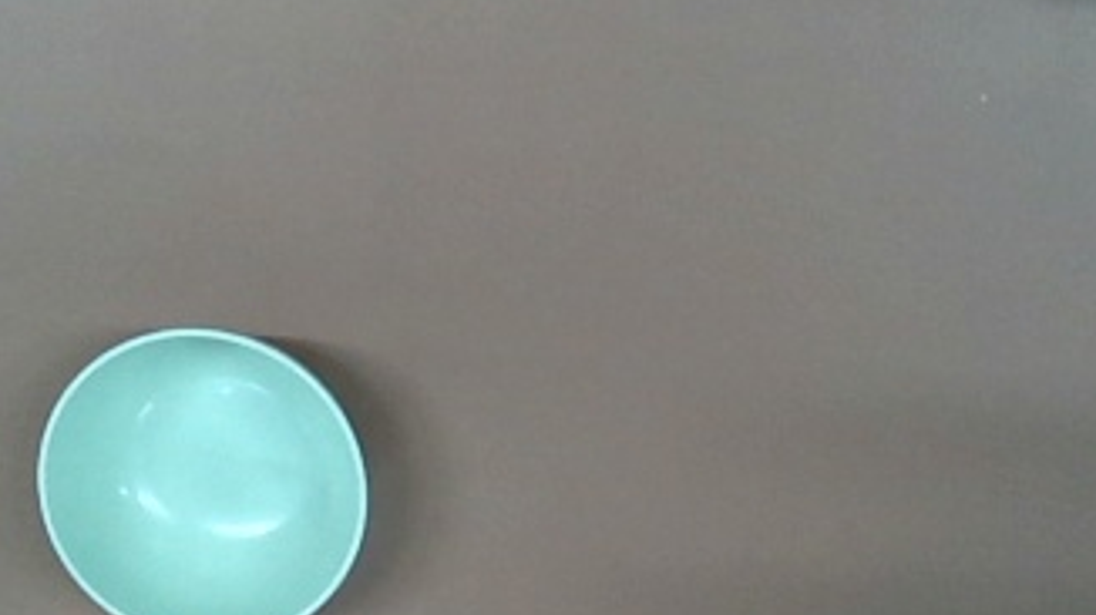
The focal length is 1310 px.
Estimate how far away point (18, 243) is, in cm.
56.2
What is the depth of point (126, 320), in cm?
56.7
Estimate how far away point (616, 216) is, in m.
0.541
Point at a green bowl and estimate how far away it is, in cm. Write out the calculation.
Pixel: (200, 458)
Endpoints: (38, 488), (364, 488)
Span in pixels = 364 - 38 = 326 px
Real span: about 13.7 cm
Distance from the camera = focal length * real span / span in pixels = 1310 * 13.7 / 326 = 55.1 cm
